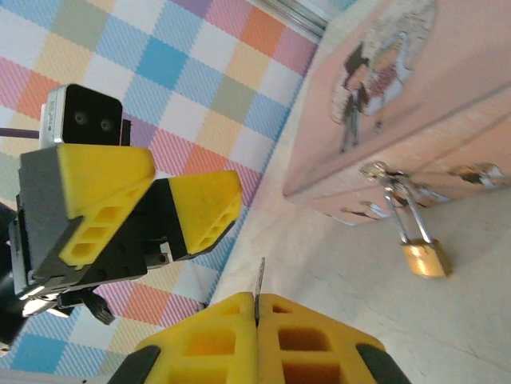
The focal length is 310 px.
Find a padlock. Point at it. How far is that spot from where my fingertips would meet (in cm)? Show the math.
Where the fingertips would meet: at (256, 311), depth ≈ 9.3 cm
Padlock: at (428, 262), depth ≈ 22.0 cm
Forward = object depth − fingertip depth = 22.0 − 9.3 = 12.7 cm
Right of the fingertips ≈ 12.4 cm
Down from the fingertips ≈ 1.4 cm
Distance = √(forward² + right² + down²) = √(12.7² + 12.4² + 1.4²) = 17.8 cm
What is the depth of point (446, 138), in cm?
17.6
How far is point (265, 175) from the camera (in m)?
0.684
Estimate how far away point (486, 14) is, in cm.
16.8
